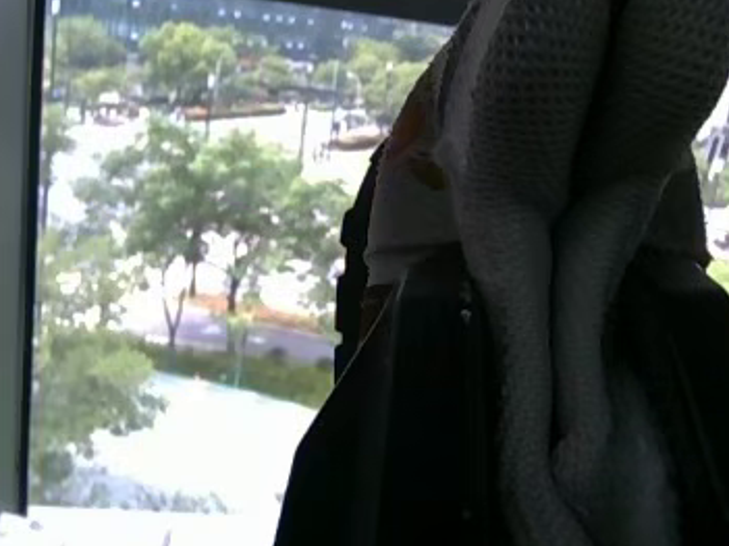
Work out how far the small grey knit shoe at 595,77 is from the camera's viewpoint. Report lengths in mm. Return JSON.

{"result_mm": 69}

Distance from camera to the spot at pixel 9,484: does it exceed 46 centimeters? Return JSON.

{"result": true}

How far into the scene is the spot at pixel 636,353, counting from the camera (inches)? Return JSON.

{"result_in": 2.9}

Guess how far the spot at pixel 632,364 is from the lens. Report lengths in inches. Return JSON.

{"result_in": 2.9}

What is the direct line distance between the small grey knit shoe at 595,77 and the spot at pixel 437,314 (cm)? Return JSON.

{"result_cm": 2.5}

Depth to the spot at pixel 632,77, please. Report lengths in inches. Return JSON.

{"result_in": 2.7}

